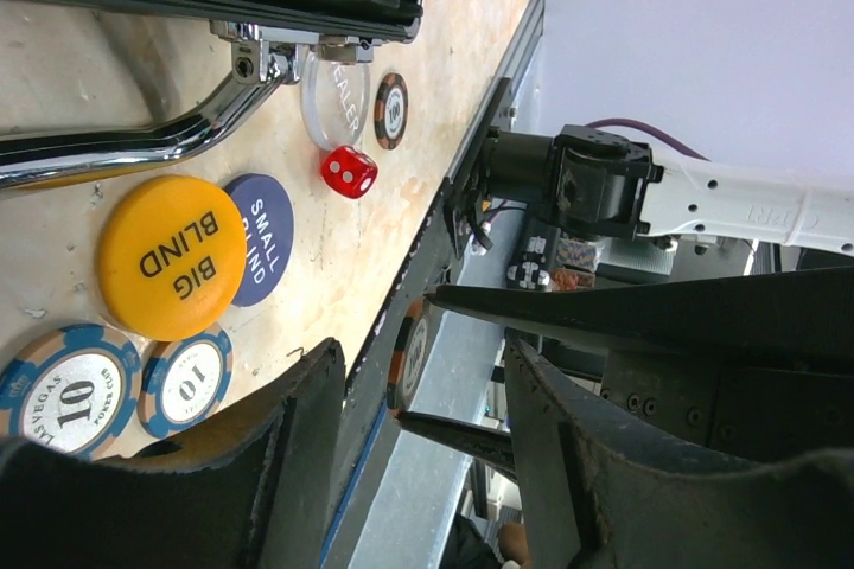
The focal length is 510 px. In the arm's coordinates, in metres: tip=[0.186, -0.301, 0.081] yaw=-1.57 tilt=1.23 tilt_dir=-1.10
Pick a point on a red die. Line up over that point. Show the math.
Red die: at (350, 166)
Spot straight below the gripper: (403, 346)
Offset right in the image ~ 0.074 m, ignoring height (the point only appears left of the landing spot because of the viewpoint)
Offset up in the image ~ 0.034 m
Image right, in the arm's axes = (cos(yaw), sin(yaw)) = (cos(-1.57), sin(-1.57)) = (0.001, -1.000)
Image up, in the arm's axes = (-sin(yaw), cos(yaw)) = (1.000, 0.001)
Move = offset right * image right + offset up * image up = 0.074 * (0.001, -1.000) + 0.034 * (1.000, 0.001) = (0.034, -0.074) m
Goal = tip + move = (0.186, -0.301) + (0.034, -0.074) = (0.220, -0.375) m
Length of the move = sqrt(0.034**2 + (-0.074)**2) = 0.081 m
Lined up to begin with (within 0.02 m)? 0.081 >= 0.02, so no
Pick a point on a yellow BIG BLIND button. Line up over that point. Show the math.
Yellow BIG BLIND button: at (172, 249)
Spot straight below the gripper: (403, 346)
Offset right in the image ~ -0.019 m
Offset up in the image ~ 0.028 m
Image right, in the arm's axes = (cos(yaw), sin(yaw)) = (cos(-1.57), sin(-1.57)) = (0.001, -1.000)
Image up, in the arm's axes = (-sin(yaw), cos(yaw)) = (1.000, 0.001)
Move = offset right * image right + offset up * image up = -0.019 * (0.001, -1.000) + 0.028 * (1.000, 0.001) = (0.028, 0.019) m
Goal = tip + move = (0.186, -0.301) + (0.028, 0.019) = (0.214, -0.282) m
Length of the move = sqrt(0.028**2 + 0.019**2) = 0.034 m
Lined up to begin with (within 0.02 m)? 0.034 >= 0.02, so no
